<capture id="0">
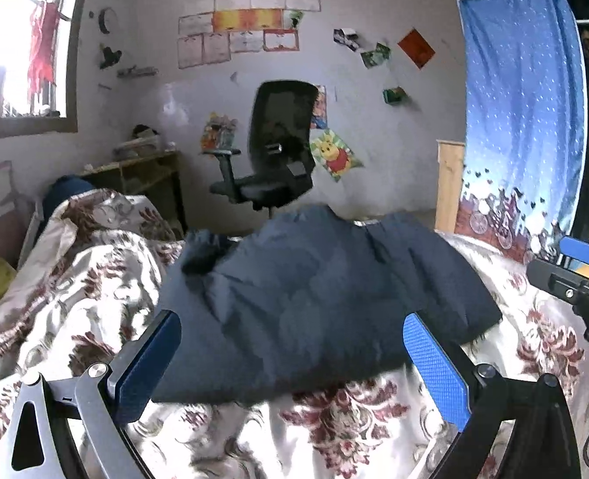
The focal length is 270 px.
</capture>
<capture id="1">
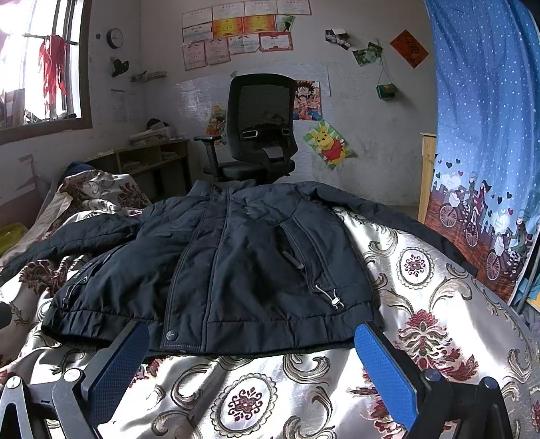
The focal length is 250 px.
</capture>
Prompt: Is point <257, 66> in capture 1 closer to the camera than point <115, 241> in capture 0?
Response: No

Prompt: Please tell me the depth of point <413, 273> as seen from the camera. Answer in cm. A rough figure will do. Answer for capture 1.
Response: 31

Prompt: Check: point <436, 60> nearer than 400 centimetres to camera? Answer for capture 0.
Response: Yes

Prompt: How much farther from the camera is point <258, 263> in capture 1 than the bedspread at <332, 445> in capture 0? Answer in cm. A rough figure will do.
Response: 12

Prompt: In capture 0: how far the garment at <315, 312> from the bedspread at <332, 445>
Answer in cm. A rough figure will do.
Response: 16

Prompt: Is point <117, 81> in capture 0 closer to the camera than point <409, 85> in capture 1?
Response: Yes

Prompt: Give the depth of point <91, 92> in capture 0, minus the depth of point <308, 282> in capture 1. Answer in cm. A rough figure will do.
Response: 70

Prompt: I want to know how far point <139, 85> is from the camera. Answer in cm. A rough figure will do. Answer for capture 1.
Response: 174

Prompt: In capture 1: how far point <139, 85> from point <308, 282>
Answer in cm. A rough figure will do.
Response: 226

